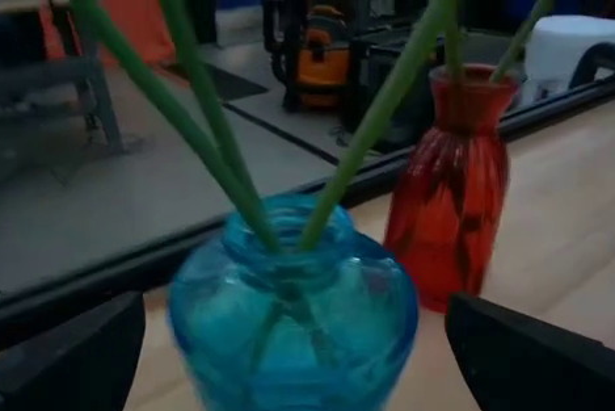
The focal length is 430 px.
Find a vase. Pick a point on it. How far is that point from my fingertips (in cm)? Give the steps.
Where the fingertips would meet: at (300, 314), depth ≈ 11.0 cm
Vase: at (294, 322), depth ≈ 10.7 cm
Forward = object depth − fingertip depth = 10.7 − 11.0 = -0.3 cm
Right of the fingertips ≈ -0.2 cm
Down from the fingertips ≈ 0.2 cm
Straight-line distance = √(forward² + right² + down²) = √((-0.3)² + (-0.2)² + 0.2²) = 0.4 cm
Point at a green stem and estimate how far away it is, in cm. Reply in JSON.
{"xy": [403, 76], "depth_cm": 9.1}
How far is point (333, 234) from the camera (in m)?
0.109
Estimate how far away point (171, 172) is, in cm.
218.9
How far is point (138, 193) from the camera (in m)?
2.011
